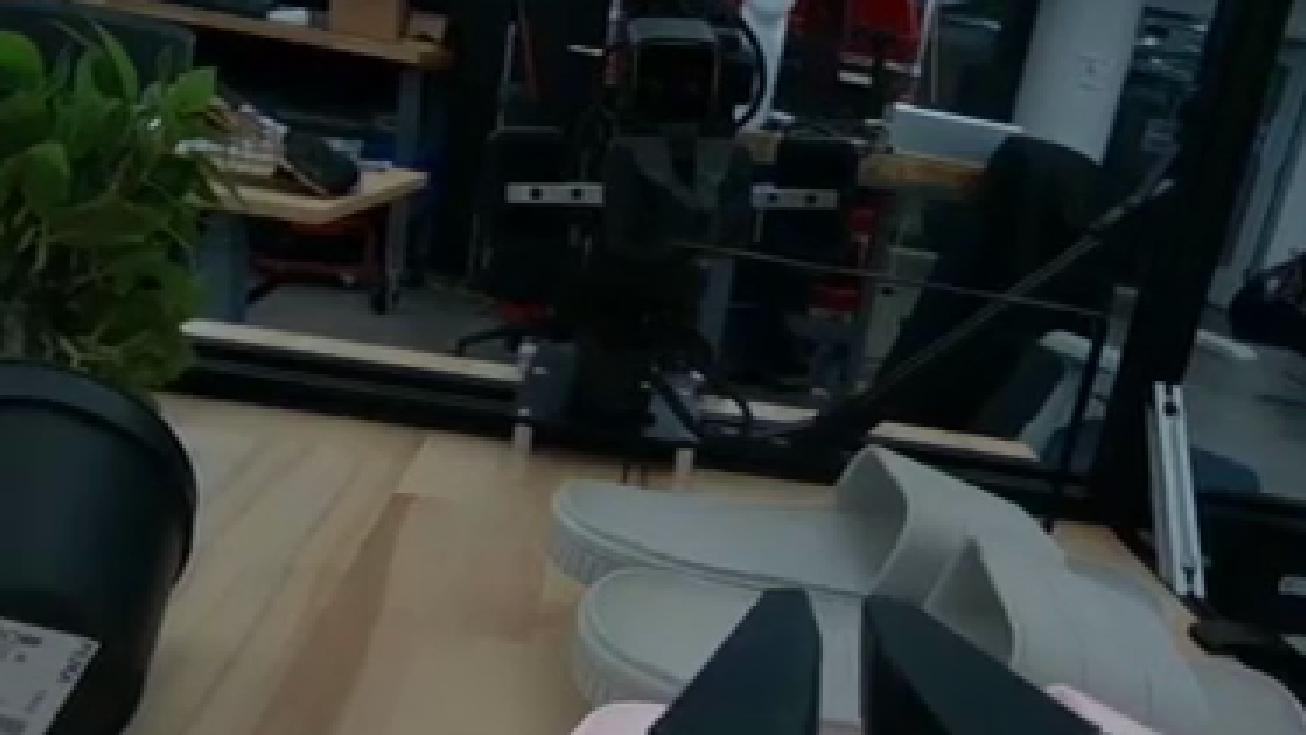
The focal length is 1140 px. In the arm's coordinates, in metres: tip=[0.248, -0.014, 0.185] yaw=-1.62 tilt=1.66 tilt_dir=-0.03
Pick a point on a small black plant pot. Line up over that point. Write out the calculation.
Small black plant pot: pixel (8, 484)
Spot straight below the gripper: below the image
Gap right in the image ≈ -0.225 m
Gap up in the image ≈ 0.236 m
Image right, in the arm's axes = (cos(yaw), sin(yaw)) = (cos(-1.62), sin(-1.62)) = (-0.049, -0.999)
Image up, in the arm's axes = (-sin(yaw), cos(yaw)) = (0.999, -0.049)
Move = gap right * image right + gap up * image up = -0.225 * (-0.049, -0.999) + 0.236 * (0.999, -0.049) = (0.247, 0.213) m
New position = tip + move = (0.248, -0.014) + (0.247, 0.213) = (0.495, 0.199) m
Distance to move = sqrt(0.247^2 + 0.213^2) = 0.326 m
Already lined up (within 0.02 m)? 0.326 >= 0.02, so no
